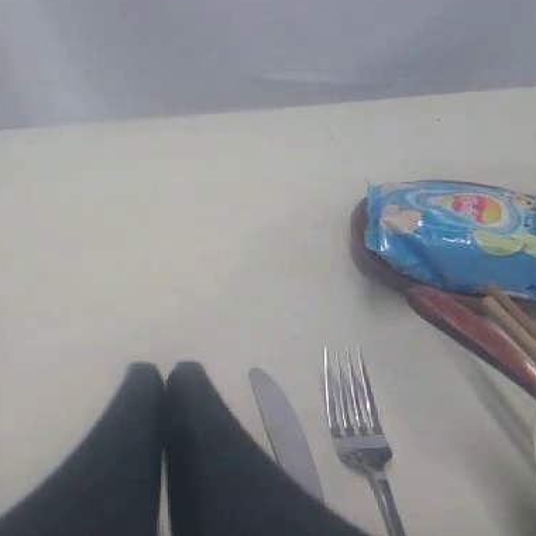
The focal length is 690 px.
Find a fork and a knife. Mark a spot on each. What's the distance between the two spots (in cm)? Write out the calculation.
Fork: at (358, 437), depth ≈ 34.1 cm
Knife: at (282, 428), depth ≈ 35.1 cm
Gap in the image plane ≈ 3.6 cm
Depth gap = 35.1 − 34.1 = 1.0 cm
Total distance = √(gap in the image plane² + depth gap²) = √(3.6² + 1.0²) = 3.7 cm
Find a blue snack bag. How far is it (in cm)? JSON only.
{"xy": [461, 237], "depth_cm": 38.6}
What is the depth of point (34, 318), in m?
0.44
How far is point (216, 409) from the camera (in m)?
0.09
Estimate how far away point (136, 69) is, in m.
0.79
